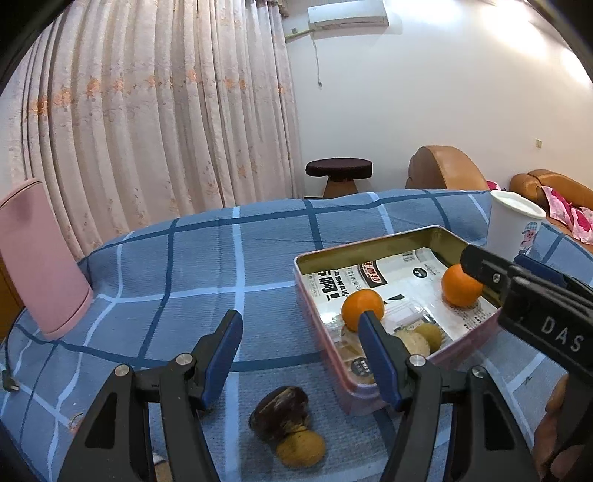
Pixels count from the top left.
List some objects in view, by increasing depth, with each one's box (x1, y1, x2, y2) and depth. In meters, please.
- brown mushroom: [249, 386, 310, 442], 0.106 m
- orange fruit: [341, 289, 385, 332], 0.182 m
- orange fruit: [441, 264, 483, 307], 0.183 m
- plastic food packet: [338, 298, 452, 383], 0.195 m
- brown leather chair: [405, 145, 488, 190], 1.093 m
- round brown stool: [306, 158, 372, 199], 1.855 m

